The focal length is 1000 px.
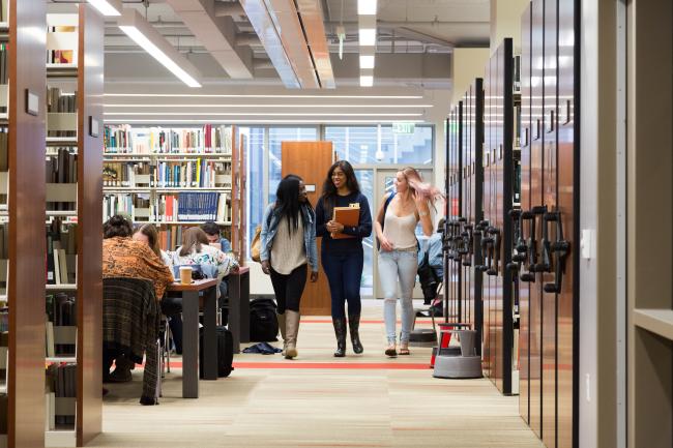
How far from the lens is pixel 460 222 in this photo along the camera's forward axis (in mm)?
8383

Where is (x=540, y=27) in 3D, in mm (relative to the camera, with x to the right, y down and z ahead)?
(1001, -963, 4906)

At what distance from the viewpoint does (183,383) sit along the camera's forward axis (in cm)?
632

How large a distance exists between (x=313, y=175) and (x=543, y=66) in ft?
25.9

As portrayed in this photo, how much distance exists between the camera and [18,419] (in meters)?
3.96

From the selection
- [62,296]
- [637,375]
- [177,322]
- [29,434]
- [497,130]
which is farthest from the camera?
[177,322]

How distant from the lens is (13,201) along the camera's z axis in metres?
3.95

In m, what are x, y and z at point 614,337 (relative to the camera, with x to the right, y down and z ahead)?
(1.01, 0.41, 3.64)

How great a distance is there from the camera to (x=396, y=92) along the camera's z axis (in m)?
13.6

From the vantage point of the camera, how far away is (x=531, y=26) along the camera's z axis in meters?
5.21

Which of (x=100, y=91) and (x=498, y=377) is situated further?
(x=498, y=377)

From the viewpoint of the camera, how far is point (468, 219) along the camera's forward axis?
8.14m

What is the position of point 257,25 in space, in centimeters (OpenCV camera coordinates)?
(-77, -194, 977)

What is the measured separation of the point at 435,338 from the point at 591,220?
585cm

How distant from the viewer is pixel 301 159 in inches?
499

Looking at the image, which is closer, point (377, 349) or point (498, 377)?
point (498, 377)

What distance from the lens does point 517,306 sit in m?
7.74

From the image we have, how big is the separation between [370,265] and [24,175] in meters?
12.9

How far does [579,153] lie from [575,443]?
119 cm

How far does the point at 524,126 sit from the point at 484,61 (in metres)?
8.42

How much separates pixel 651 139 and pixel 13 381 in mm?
2560

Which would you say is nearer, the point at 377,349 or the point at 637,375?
the point at 637,375

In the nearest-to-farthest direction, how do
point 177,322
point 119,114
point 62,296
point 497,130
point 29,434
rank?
point 29,434 < point 62,296 < point 497,130 < point 177,322 < point 119,114
